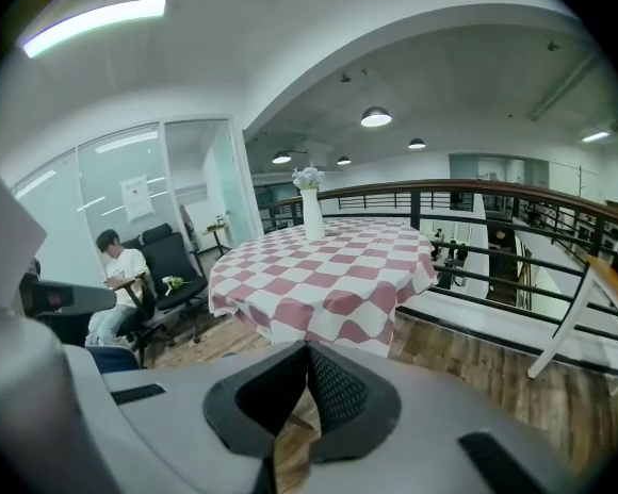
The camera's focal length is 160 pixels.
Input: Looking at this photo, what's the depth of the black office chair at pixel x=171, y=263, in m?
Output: 1.398 m
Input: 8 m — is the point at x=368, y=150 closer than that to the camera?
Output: Yes
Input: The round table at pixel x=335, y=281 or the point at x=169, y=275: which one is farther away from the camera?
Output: The point at x=169, y=275
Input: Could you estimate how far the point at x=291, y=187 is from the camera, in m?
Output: 6.780 m
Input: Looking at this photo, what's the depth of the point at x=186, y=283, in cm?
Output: 135.0 cm
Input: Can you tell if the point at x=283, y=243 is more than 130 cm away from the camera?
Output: No
